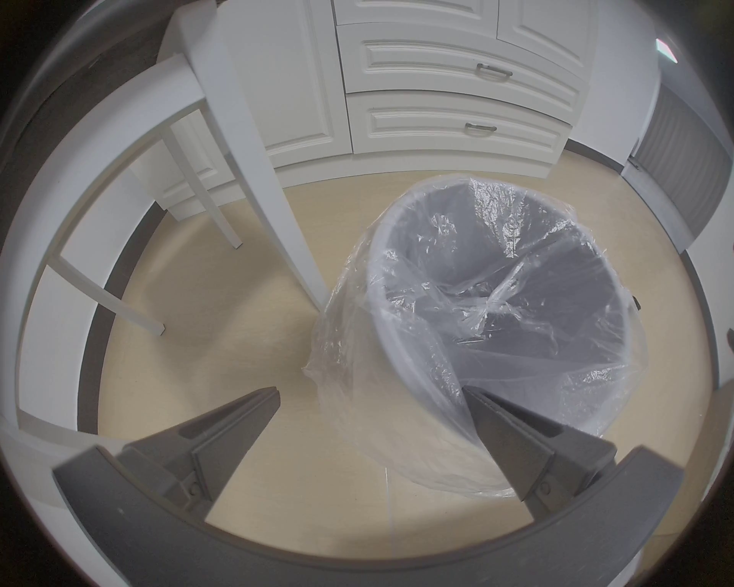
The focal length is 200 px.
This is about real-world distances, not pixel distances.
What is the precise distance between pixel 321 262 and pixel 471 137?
609 millimetres

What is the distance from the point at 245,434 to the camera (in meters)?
0.062

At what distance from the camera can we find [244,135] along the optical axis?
0.322 feet

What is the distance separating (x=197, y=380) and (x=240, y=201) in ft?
2.015

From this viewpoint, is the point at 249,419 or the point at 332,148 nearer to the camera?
the point at 249,419

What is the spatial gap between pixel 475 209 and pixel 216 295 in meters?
0.551

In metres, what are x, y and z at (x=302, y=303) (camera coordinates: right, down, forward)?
(-0.129, 0.019, 0.389)

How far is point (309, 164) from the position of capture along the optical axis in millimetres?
559

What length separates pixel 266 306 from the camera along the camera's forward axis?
0.393 m

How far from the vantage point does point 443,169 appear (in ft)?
1.960

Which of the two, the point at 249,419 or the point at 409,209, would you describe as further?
the point at 409,209

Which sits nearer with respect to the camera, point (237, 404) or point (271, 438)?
point (237, 404)

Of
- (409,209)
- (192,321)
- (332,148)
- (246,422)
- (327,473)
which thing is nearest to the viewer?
(246,422)

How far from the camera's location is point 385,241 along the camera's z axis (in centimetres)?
13.4

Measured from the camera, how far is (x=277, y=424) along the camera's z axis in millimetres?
283

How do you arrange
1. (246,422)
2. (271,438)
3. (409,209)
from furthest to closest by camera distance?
1. (271,438)
2. (409,209)
3. (246,422)

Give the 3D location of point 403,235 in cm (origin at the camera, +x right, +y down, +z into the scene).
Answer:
(3.0, -4.8, 15.5)

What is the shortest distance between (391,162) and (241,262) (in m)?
0.554

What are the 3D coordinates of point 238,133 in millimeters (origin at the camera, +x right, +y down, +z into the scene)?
(-85, -108, 95)

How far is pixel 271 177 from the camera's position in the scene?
5.29 inches

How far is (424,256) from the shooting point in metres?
0.181

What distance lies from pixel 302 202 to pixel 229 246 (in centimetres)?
25.9

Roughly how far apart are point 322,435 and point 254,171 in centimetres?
35.3
